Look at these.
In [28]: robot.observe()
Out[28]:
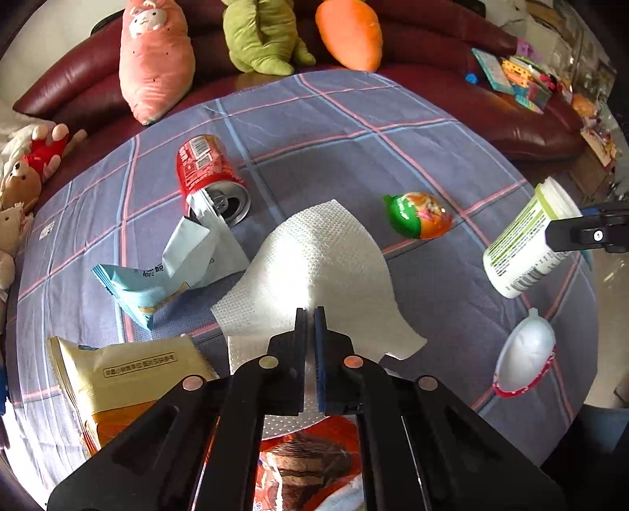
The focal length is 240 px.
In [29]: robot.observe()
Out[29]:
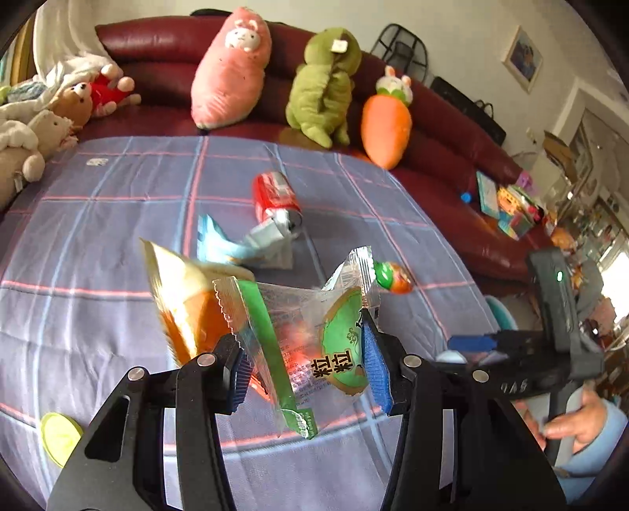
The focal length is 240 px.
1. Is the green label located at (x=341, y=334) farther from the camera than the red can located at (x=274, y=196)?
No.
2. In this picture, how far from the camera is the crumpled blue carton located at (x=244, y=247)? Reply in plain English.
The camera sees the crumpled blue carton located at (x=244, y=247) at a depth of 22.2 centimeters.
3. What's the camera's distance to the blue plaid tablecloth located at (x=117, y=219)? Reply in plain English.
The camera's distance to the blue plaid tablecloth located at (x=117, y=219) comes out to 24.8 centimeters.
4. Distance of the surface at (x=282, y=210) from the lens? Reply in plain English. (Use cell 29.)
The camera's distance to the surface at (x=282, y=210) comes out to 28.3 centimeters.
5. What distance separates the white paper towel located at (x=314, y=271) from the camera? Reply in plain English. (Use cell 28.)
The estimated depth of the white paper towel located at (x=314, y=271) from the camera is 14.2 centimeters.
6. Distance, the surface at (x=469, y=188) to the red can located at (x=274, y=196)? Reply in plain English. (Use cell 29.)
The segment joining the surface at (x=469, y=188) and the red can located at (x=274, y=196) has a length of 146.7 centimeters.
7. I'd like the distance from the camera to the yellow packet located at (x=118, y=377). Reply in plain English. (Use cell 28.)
The estimated depth of the yellow packet located at (x=118, y=377) from the camera is 8.2 centimeters.
